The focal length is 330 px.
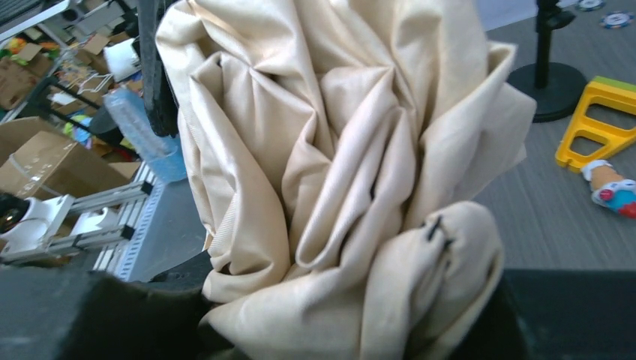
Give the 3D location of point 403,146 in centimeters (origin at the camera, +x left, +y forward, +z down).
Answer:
(-1.9, 7.3, -0.8)

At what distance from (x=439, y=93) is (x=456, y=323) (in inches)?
2.06

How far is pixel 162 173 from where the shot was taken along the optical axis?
722 mm

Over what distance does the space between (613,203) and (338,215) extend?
0.423 meters

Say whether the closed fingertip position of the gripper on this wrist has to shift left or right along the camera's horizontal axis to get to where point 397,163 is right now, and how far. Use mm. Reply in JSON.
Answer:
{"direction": "right", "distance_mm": 20}

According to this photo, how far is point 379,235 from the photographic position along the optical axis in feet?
0.232

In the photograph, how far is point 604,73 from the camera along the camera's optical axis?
47.1 cm

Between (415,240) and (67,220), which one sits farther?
(67,220)

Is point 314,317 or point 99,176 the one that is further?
point 99,176

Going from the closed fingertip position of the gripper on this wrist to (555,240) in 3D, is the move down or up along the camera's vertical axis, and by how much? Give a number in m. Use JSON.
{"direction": "down", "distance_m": 0.053}

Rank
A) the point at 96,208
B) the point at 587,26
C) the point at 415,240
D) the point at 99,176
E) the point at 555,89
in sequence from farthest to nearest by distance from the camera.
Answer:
the point at 99,176
the point at 96,208
the point at 587,26
the point at 555,89
the point at 415,240

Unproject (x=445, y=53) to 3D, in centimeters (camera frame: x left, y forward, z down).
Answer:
(-2.9, 7.5, -3.0)

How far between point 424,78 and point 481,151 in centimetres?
2.3

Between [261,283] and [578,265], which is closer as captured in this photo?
[261,283]

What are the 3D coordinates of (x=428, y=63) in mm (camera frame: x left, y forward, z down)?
(-26, 78, -28)

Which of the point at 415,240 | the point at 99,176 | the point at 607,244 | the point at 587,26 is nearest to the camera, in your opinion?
the point at 415,240

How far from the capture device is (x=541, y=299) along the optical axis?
33 millimetres

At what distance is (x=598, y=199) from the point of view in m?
0.362

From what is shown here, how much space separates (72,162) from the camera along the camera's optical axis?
3.230ft

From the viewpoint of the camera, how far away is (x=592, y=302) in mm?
33

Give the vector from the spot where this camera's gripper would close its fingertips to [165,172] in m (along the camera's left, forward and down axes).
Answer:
(0.340, 0.567, -0.037)

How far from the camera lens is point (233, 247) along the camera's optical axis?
0.076 meters

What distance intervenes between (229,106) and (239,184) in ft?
0.075

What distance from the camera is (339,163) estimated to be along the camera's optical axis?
7.2 cm

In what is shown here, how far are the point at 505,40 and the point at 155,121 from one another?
66.4cm

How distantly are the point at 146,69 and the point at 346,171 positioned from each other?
80 millimetres

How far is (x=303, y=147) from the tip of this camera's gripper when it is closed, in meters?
0.074
